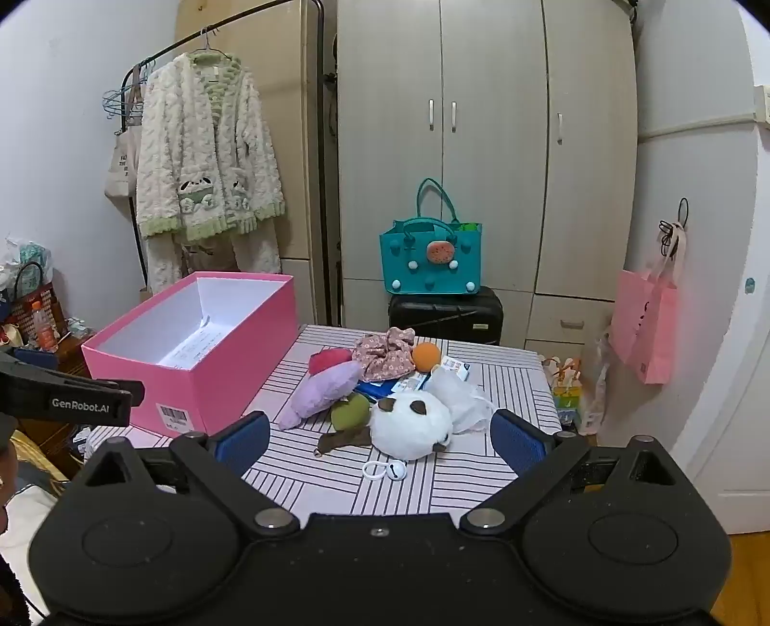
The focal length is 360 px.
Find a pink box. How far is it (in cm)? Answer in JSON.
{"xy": [210, 383], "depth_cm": 36.5}
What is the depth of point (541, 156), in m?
0.963
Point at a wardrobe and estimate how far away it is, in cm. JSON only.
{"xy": [511, 103], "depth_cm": 90.1}
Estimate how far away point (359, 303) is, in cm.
134.3
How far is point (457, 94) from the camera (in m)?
0.929
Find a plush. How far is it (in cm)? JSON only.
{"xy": [410, 424], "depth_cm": 34.6}
